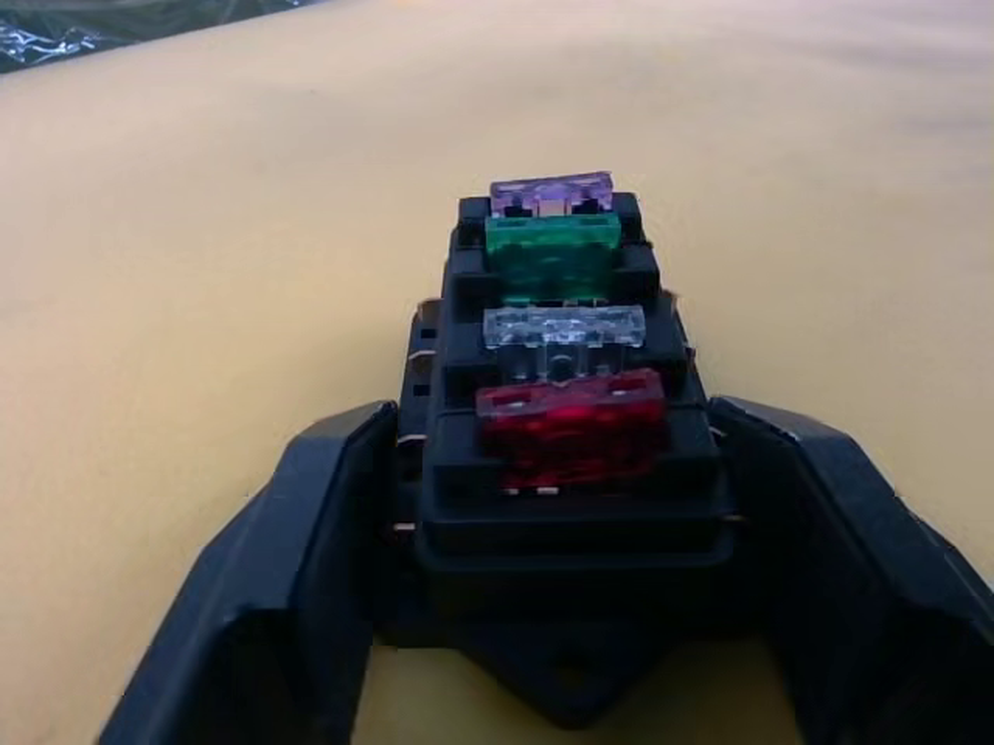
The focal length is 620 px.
The red fuse near column 584, row 430 width? 0.5 inches
length the red fuse near column 584, row 430 please 0.9 inches
Which has the lower depth value, the green fuse near column 556, row 256 or the red fuse near column 584, row 430? the red fuse
